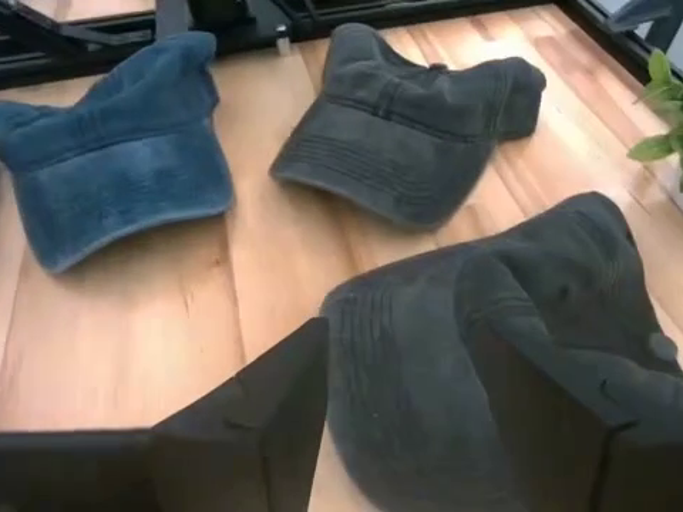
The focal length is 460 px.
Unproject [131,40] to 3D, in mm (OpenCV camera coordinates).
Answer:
(-200, -206, 450)

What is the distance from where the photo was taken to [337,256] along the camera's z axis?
31.1 centimetres

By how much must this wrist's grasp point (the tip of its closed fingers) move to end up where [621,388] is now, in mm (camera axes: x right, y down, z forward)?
(27, 2, -39)

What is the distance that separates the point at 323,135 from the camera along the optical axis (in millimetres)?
323

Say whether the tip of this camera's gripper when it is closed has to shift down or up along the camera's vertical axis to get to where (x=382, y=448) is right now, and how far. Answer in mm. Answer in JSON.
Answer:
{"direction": "down", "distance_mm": 69}

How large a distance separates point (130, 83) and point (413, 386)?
0.29 meters

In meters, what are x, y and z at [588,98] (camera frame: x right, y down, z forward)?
(0.221, -0.141, 0.398)

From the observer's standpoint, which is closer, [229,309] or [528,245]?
[528,245]

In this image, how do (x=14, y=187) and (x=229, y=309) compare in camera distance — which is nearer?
(x=229, y=309)

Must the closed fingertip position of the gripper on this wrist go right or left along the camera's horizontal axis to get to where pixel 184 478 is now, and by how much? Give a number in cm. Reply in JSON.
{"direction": "left", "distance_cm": 2.9}

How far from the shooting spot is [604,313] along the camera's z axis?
0.828 ft

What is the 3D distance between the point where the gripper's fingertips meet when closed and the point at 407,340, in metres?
0.12

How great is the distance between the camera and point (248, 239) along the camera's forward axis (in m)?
0.32

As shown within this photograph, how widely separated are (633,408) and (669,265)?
0.29 metres

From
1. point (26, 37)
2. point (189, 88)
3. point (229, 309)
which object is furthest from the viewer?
point (26, 37)

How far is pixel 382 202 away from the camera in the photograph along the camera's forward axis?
0.974 feet

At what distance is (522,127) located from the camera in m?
0.36

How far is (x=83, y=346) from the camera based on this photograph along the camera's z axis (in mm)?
283

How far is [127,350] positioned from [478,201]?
253 millimetres

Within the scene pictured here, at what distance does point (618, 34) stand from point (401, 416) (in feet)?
1.42

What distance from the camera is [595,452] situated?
0.06 meters

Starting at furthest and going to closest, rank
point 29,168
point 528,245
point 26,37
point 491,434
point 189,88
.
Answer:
point 26,37
point 189,88
point 29,168
point 528,245
point 491,434

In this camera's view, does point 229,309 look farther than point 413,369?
Yes

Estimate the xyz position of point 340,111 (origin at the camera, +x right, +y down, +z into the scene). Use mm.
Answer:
(0, -104, 335)

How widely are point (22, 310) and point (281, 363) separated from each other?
293mm

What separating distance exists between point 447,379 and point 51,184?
0.915 ft

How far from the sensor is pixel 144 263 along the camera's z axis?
316mm
